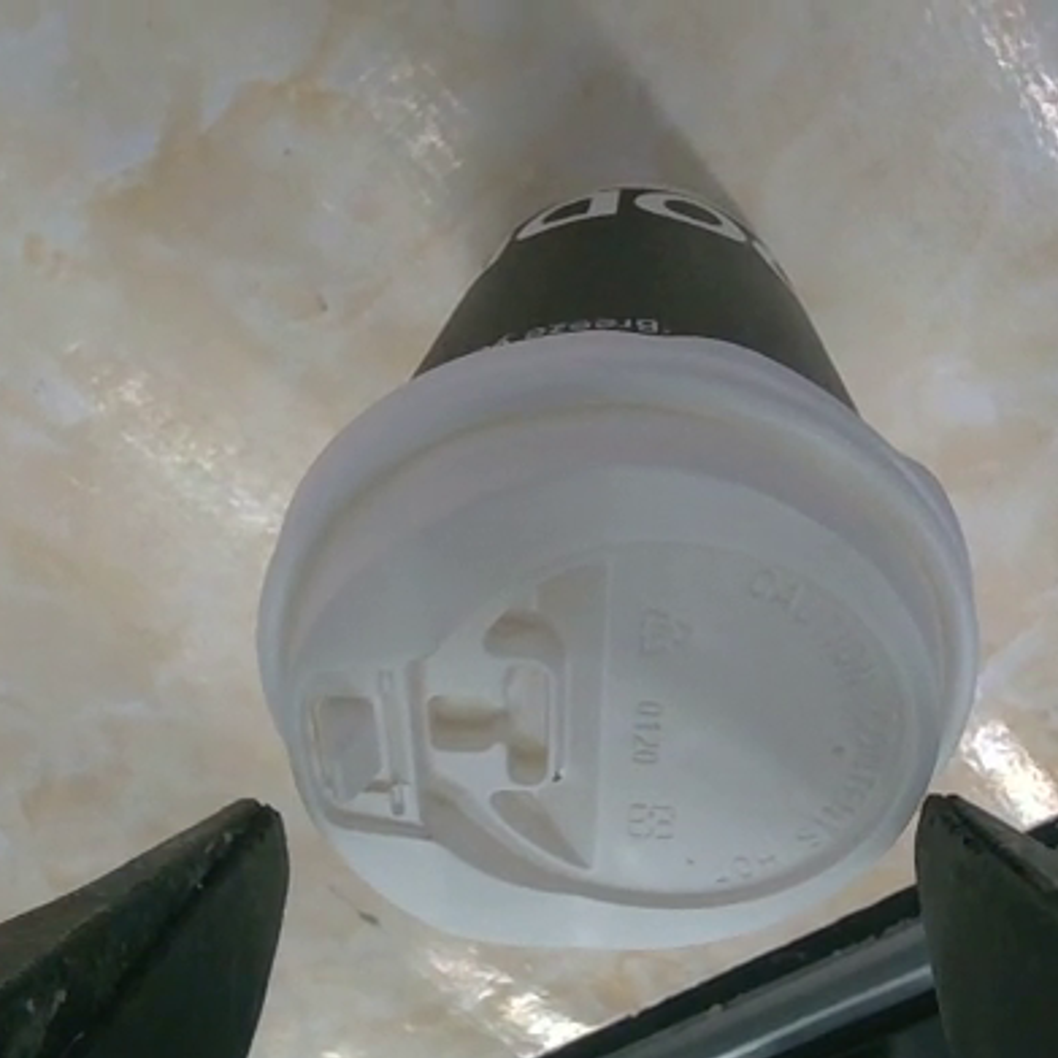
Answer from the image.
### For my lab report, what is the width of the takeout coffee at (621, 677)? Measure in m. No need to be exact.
Roughly 0.08m.

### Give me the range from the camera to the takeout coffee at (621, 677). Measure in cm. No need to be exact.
Roughly 13cm.

